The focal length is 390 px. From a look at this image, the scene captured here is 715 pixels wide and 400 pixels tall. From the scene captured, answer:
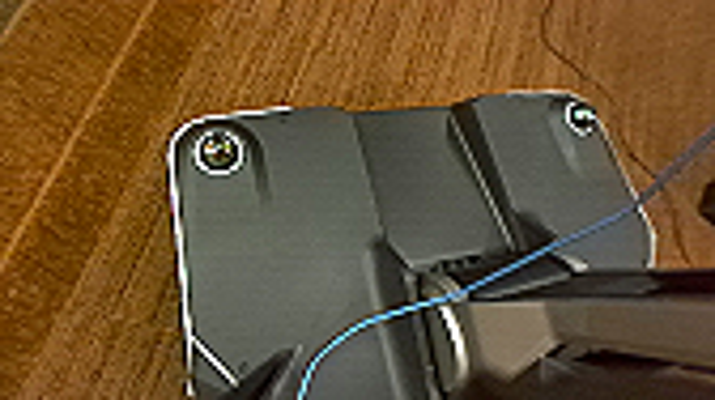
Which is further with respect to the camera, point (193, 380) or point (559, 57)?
point (559, 57)

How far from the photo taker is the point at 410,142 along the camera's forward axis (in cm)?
54.1

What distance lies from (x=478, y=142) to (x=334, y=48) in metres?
0.43

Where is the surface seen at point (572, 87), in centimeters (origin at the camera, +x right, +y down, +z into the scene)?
(56.9, -30.0, 102.1)

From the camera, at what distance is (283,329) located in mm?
400

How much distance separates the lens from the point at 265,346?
393mm

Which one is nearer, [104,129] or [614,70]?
[104,129]

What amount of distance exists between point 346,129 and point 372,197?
9.5 cm

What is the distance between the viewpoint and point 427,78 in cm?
89.3

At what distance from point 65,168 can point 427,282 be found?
2.101 feet

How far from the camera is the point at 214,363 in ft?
1.25

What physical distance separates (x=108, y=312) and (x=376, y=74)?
682 millimetres

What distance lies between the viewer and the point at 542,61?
100.7 cm

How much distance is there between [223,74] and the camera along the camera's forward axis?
767 mm

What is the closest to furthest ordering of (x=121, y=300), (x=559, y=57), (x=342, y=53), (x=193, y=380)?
(x=193, y=380) < (x=121, y=300) < (x=342, y=53) < (x=559, y=57)

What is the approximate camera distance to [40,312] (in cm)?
61.3

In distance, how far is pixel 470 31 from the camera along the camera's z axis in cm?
96.0

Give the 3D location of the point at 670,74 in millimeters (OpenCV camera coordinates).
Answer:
(925, -373, 1139)

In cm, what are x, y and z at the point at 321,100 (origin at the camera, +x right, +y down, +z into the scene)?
(-7.5, -20.9, 80.3)

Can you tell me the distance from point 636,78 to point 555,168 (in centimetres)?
79.2

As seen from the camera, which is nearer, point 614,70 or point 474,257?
point 474,257

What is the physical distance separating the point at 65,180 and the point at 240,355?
1.637 feet

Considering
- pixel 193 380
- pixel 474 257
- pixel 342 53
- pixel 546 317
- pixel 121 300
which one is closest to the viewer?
pixel 546 317
